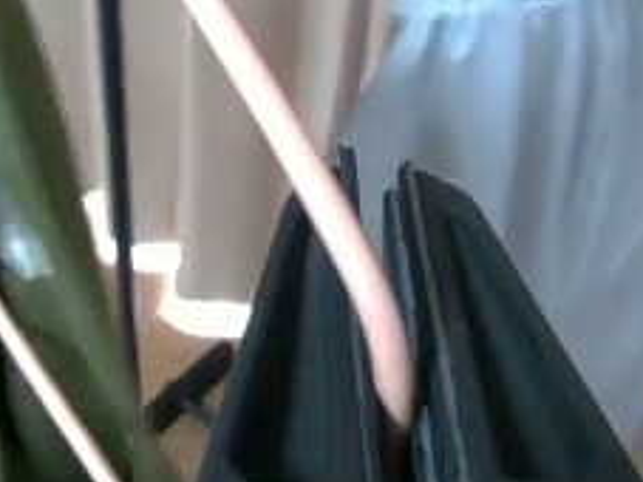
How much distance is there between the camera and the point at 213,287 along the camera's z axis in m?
1.33

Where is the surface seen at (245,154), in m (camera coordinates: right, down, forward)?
(-0.091, -0.101, 1.108)

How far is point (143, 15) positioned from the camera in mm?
1079

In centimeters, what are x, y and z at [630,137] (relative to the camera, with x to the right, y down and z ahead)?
(16.1, -5.3, 48.6)

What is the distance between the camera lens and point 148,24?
1.08 metres

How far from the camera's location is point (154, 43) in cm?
109.5

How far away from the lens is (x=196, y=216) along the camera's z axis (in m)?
1.24

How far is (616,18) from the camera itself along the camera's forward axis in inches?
16.05

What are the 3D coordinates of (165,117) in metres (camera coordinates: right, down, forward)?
(-0.199, -0.156, 1.189)

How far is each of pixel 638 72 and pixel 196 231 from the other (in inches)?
34.51

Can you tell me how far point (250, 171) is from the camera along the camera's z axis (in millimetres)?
1125

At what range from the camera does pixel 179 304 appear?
138.7cm

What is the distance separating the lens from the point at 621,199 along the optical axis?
21.16 inches
